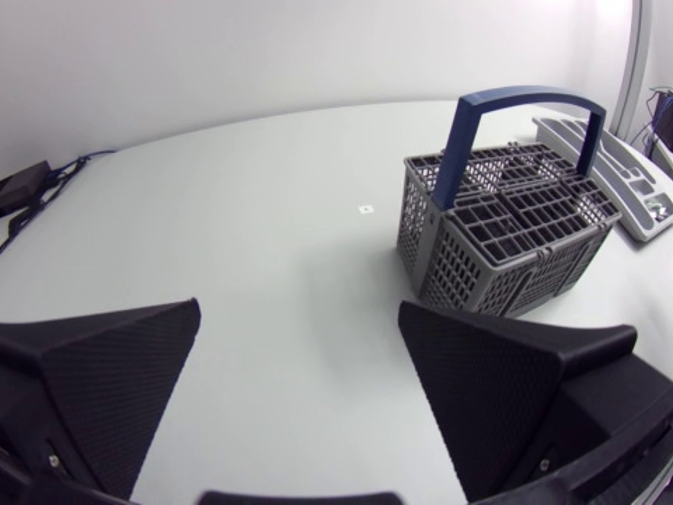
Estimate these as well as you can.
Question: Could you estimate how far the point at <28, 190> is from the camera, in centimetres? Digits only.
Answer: 43.6

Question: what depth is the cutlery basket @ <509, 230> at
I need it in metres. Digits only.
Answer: 0.230

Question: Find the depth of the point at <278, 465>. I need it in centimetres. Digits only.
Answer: 21.3

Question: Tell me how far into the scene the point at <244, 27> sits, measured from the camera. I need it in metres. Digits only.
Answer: 0.505

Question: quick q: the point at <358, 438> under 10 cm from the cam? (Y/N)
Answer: N

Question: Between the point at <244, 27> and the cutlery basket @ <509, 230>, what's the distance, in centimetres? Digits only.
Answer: 60.6

